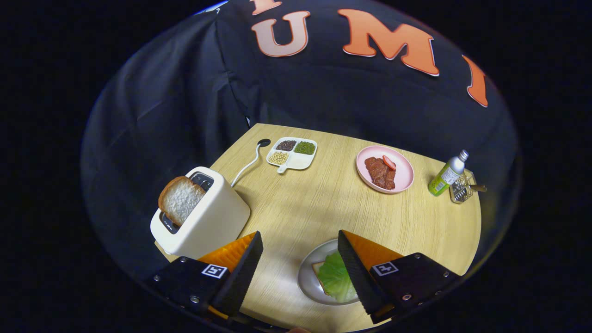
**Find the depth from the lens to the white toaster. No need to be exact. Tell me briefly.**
The white toaster sits about 0.22 m away.

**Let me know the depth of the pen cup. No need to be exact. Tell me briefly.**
I don't see a pen cup.

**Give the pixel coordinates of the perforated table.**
I can't see the perforated table here.

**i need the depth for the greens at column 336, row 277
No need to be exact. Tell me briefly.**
0.22 m.

